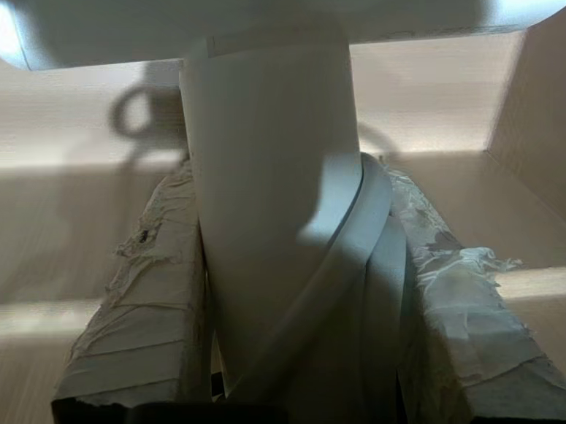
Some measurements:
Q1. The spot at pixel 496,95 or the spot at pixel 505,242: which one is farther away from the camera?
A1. The spot at pixel 496,95.

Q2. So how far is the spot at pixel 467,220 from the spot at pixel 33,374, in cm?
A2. 23.4 centimetres.

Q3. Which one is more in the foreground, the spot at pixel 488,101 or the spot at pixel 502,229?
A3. The spot at pixel 502,229.

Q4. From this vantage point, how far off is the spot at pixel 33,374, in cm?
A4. 19.0 centimetres.

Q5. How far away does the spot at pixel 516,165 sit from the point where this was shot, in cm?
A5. 29.9 centimetres.

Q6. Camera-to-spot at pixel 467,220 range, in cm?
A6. 27.5 centimetres.

